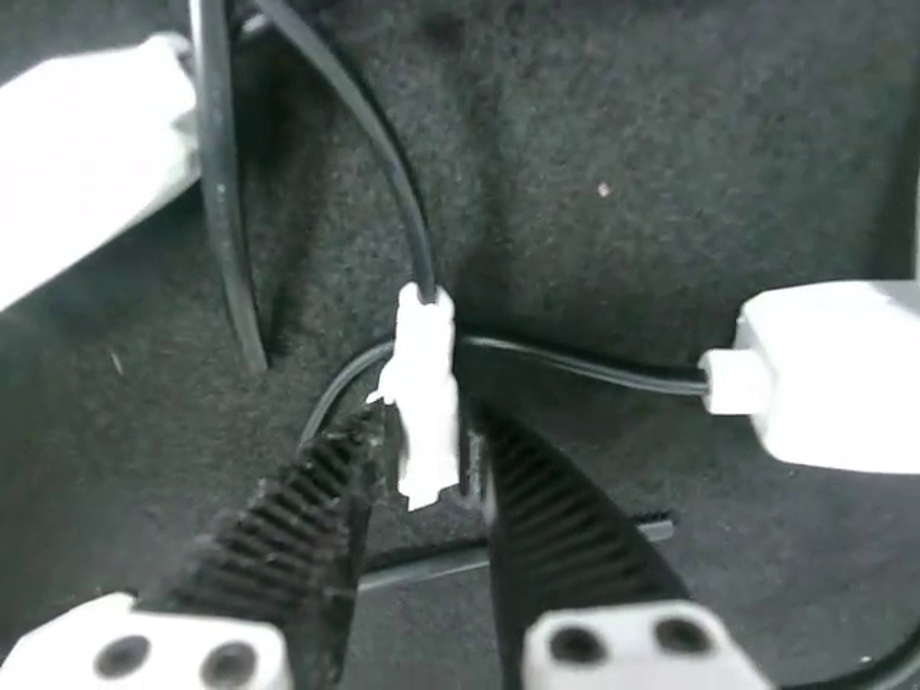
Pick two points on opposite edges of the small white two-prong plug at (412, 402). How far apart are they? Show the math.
True size ≈ 4.2 cm
Opposite edges: (406, 285), (419, 507)
Apparent size = √((419 - 406)² + (507 - 285)²) = 222 px
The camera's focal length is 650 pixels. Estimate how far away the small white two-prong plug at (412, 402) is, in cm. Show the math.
Depth = focal length · true size / apparent size = 650 · 4.2 / 222 = 12.3 cm
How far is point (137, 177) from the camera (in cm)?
8.9
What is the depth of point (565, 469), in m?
0.109
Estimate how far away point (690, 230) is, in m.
0.111
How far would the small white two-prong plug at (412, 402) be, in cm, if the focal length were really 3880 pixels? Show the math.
Depth = focal length · true size / apparent size = 3880 · 4.2 / 222 = 73.4 cm
